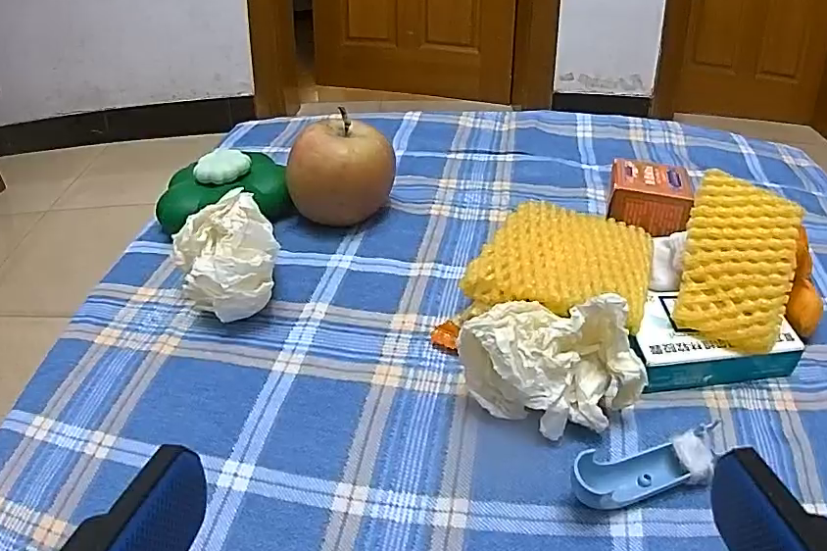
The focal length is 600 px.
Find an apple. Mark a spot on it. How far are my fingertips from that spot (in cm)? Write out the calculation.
Where the fingertips would meet: at (462, 434), depth ≈ 13.1 cm
Apple: at (342, 161), depth ≈ 34.1 cm
Forward = object depth - fingertip depth = 34.1 - 13.1 = 21.0 cm
Right of the fingertips ≈ -7.0 cm
Down from the fingertips ≈ -10.2 cm
Total distance = √(forward² + right² + down²) = √(21.0² + (-7.0)² + (-10.2)²) = 24.4 cm
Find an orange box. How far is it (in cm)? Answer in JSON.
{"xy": [653, 197], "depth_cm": 33.3}
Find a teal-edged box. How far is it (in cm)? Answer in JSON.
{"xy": [679, 361], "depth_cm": 25.4}
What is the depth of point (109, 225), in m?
1.426
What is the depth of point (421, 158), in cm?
45.4
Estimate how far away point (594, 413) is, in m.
0.229
